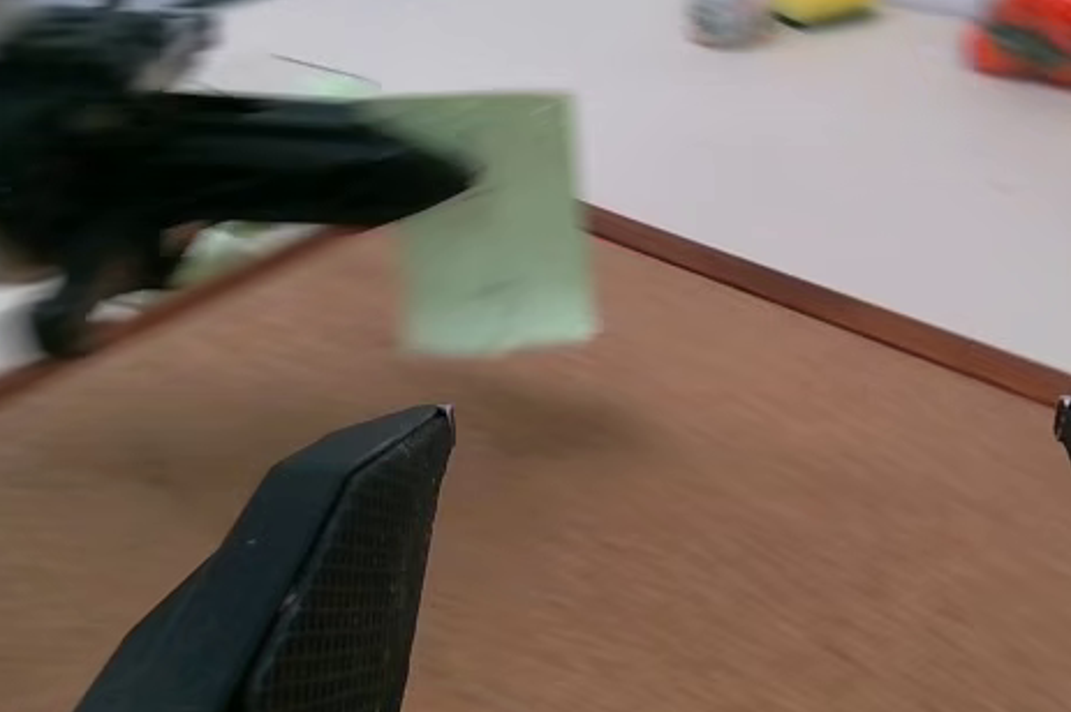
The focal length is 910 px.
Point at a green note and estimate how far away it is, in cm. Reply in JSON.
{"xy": [496, 257], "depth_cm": 25.7}
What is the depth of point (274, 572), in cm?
6.5
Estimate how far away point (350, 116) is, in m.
0.229
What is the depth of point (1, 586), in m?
0.243
